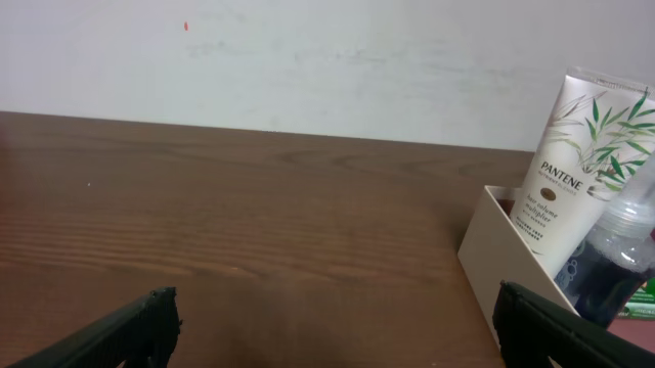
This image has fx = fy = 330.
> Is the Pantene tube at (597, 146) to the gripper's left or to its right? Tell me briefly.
Right, as far as I can tell.
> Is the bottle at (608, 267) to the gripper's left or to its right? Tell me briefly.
Right, as far as I can tell.
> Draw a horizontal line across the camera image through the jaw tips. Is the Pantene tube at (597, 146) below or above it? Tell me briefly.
The Pantene tube at (597, 146) appears above the jaw tips in the camera image.
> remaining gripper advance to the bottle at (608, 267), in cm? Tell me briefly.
Estimated 12 centimeters.
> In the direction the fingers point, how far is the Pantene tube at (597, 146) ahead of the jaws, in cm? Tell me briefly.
Looks like 14 centimeters.
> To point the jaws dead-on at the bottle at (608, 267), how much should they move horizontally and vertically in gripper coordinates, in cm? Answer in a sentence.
It's 20 centimeters to the right and 9 centimeters down in the gripper's frame.
